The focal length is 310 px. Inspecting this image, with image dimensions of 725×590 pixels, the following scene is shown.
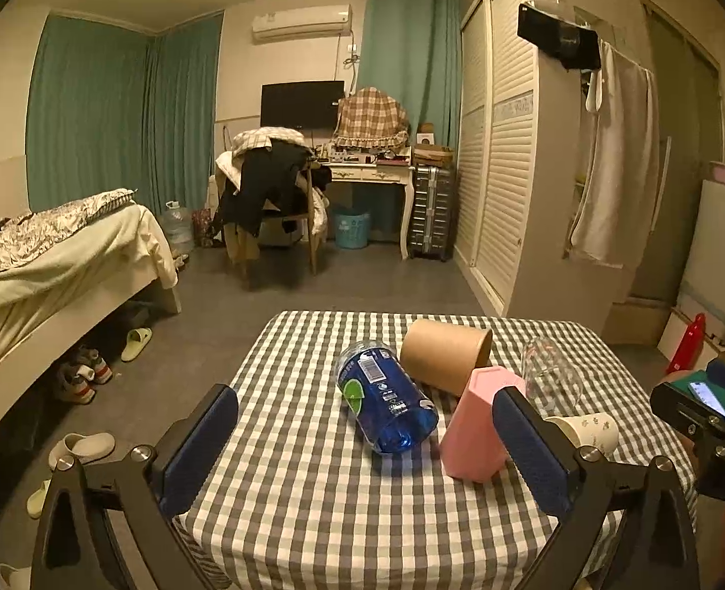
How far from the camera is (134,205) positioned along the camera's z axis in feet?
3.485

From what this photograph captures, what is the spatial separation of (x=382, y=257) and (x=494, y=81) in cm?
155.4

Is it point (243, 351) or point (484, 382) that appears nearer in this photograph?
point (484, 382)

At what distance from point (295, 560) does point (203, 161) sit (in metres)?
3.353

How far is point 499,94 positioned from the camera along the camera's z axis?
141.7 centimetres

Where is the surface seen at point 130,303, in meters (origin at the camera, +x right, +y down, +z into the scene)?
(-1.339, 0.041, 1.430)

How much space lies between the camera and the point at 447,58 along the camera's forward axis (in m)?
2.016

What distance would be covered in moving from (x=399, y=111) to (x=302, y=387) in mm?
2505

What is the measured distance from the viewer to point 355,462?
0.260 metres

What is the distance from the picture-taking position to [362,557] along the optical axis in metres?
0.172

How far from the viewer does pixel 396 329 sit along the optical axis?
0.477 m

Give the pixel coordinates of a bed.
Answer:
(69, 262)

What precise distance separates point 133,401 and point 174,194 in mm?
2743

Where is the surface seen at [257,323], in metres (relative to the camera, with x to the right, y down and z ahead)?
(-0.521, 0.139, 1.474)

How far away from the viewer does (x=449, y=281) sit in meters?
2.033

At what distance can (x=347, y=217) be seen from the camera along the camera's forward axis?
8.148 ft

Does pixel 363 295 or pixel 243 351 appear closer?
pixel 243 351

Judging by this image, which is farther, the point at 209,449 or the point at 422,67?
the point at 422,67
